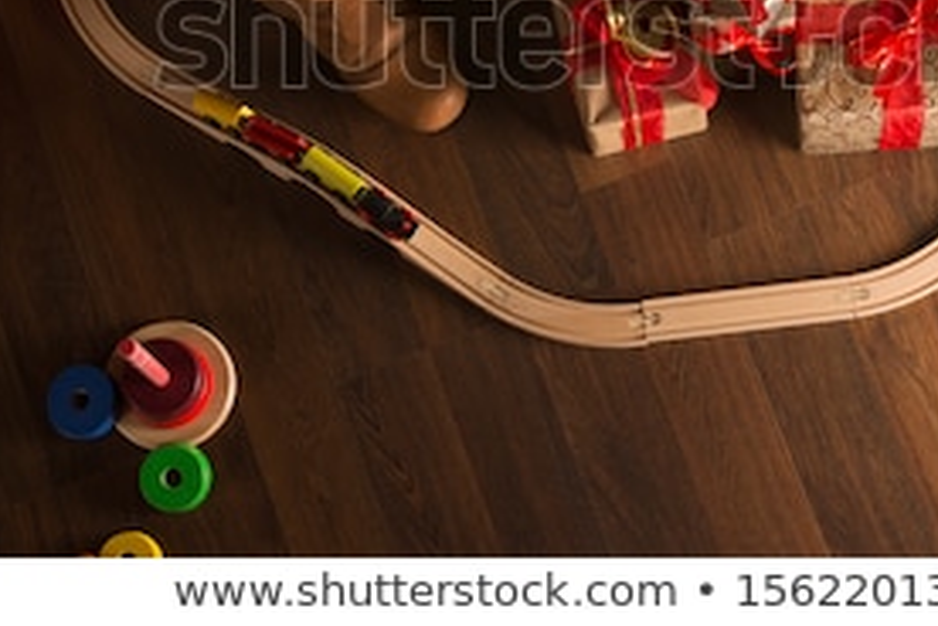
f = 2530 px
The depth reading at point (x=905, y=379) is 2.47 meters.
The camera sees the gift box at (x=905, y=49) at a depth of 2.41 meters.
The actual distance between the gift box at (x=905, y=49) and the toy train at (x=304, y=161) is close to 0.60 meters.
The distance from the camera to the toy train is 2.49 meters.
